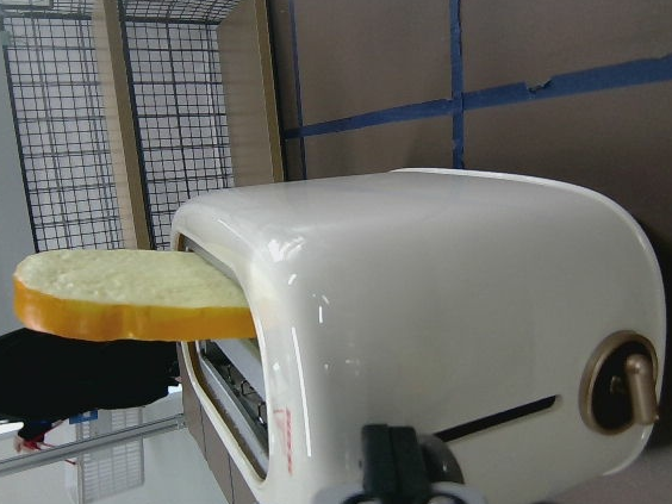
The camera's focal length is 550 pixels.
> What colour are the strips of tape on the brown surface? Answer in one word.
Blue
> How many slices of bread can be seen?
Just one
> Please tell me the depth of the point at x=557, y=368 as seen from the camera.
189 mm.
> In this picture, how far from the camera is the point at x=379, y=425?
156 mm.
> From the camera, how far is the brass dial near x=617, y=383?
198 mm.
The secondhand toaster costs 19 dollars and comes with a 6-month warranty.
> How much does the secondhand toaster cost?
The secondhand toaster costs 19 dollars.
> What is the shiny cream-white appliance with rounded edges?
It is a toaster.
